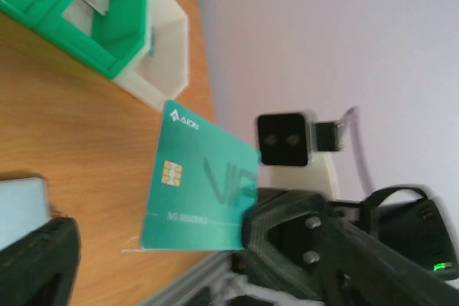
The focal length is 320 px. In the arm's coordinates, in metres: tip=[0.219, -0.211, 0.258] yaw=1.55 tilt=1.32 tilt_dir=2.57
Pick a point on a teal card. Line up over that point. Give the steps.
Teal card: at (204, 180)
Where the gripper would land: (137, 240)
Error right in the image ~ 0.028 m
Error up in the image ~ 0.028 m
Image right, in the arm's axes = (cos(yaw), sin(yaw)) = (cos(1.55), sin(1.55)) = (0.021, 1.000)
Image up, in the arm's axes = (-sin(yaw), cos(yaw)) = (-1.000, 0.021)
Move = error right * image right + error up * image up = 0.028 * (0.021, 1.000) + 0.028 * (-1.000, 0.021) = (-0.027, 0.029) m
Target = tip + move = (0.219, -0.211) + (-0.027, 0.029) = (0.192, -0.182) m
Length of the move = sqrt((-0.027)**2 + 0.029**2) = 0.040 m
Lined up already (within 0.02 m)? 0.040 >= 0.02, so no
